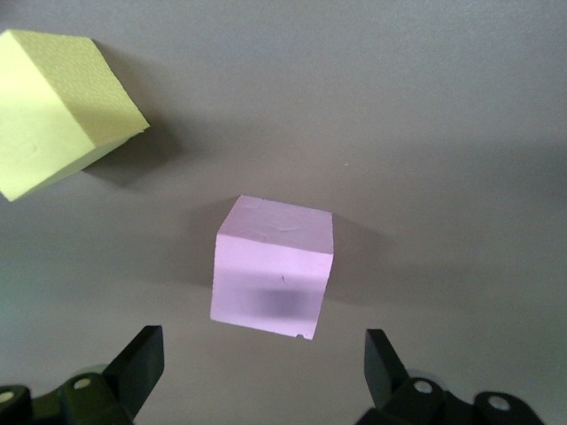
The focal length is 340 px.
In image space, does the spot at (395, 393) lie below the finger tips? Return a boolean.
true

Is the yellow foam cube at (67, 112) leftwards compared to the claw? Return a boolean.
true

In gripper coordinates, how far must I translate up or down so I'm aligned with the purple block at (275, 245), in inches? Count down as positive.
-1.8

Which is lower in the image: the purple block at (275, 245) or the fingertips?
the fingertips

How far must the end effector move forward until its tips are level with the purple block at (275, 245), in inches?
0.6

